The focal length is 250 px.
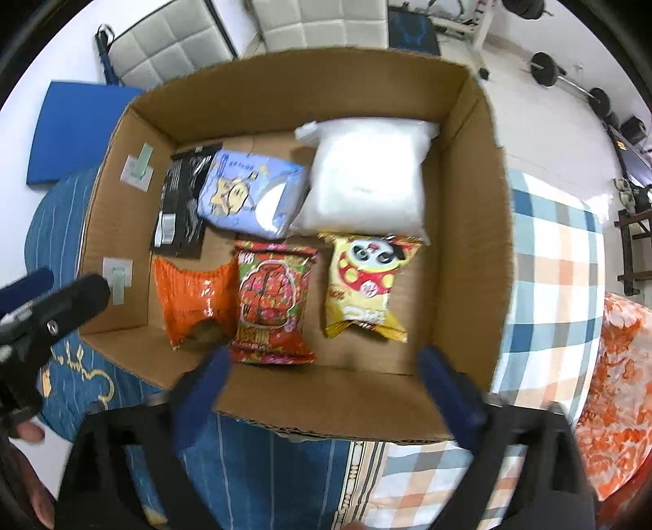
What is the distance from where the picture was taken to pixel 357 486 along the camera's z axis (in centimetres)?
21.3

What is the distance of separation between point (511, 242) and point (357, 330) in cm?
14.9

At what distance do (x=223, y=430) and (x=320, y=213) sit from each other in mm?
260

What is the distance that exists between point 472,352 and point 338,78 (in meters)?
0.225

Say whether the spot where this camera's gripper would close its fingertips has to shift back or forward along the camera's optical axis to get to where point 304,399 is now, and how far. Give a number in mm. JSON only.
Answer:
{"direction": "forward", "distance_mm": 21}

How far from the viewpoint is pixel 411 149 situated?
16.8cm

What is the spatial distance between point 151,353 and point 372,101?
0.957ft

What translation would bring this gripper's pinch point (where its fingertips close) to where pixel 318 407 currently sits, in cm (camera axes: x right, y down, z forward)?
(-0.5, 4.4, 1.2)

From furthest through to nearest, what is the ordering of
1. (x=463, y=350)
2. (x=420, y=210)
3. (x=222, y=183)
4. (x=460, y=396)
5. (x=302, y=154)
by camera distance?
(x=302, y=154) > (x=222, y=183) > (x=420, y=210) > (x=463, y=350) > (x=460, y=396)

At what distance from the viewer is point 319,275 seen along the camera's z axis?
227 mm

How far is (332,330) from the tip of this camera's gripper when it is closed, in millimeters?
72

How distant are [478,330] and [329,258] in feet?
0.458

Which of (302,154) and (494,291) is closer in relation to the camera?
(494,291)

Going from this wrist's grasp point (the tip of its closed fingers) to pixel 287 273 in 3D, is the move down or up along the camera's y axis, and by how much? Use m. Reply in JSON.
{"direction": "up", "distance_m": 0.039}

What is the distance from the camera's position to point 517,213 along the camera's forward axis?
203 mm

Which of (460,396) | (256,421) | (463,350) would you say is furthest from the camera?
(463,350)

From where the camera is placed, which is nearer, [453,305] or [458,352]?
[458,352]

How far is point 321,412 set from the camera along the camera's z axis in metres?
0.134

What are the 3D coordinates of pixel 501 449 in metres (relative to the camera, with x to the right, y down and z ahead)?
(0.050, 0.048, 0.044)

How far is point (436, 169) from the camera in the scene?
0.694 feet

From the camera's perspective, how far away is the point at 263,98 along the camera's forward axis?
18.5 cm

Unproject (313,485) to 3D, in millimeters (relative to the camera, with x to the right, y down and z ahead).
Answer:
(-13, 246, 220)

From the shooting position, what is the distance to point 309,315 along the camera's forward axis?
22.6 cm

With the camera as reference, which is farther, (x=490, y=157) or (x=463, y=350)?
(x=463, y=350)

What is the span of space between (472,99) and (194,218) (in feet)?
0.892

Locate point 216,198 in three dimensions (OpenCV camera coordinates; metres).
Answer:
(-0.099, -0.072, 0.209)

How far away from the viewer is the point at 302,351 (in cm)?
19.9
